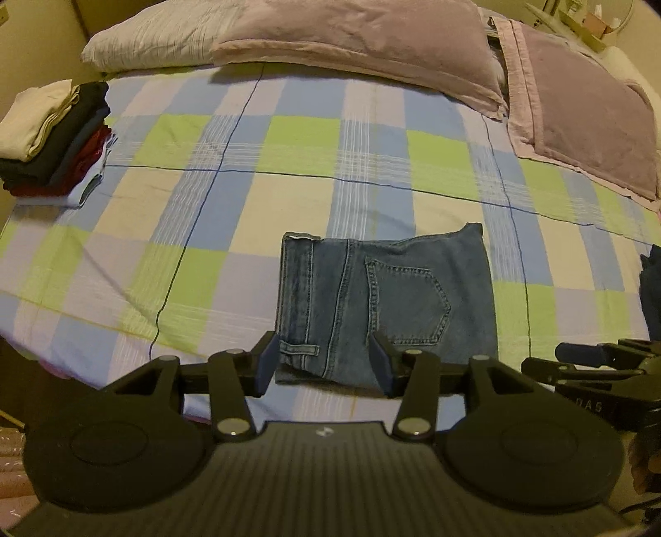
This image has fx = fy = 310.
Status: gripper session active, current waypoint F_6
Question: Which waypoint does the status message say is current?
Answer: The current waypoint is F_6.

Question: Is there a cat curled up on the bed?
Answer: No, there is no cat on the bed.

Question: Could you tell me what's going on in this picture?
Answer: A black robotic gripper reaches over a bed with a checked cover in blue, green, yellow and white. A folded pair of blue jeans lies in front of it, with a stack of folded clothes off to the left. Pillows rest along the far side, and part of another black device shows at the right.

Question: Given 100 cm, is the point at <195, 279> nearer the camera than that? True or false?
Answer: True.

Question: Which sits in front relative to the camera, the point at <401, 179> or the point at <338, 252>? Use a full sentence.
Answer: Between the point at <401, 179> and the point at <338, 252>, the lens is nearest to the point at <338, 252>.

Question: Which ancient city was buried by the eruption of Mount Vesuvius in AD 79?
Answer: Pompeii

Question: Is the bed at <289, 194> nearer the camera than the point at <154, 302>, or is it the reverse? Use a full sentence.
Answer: From the camera's viewpoint, the closer of the bed at <289, 194> and the point at <154, 302> is the point at <154, 302>.

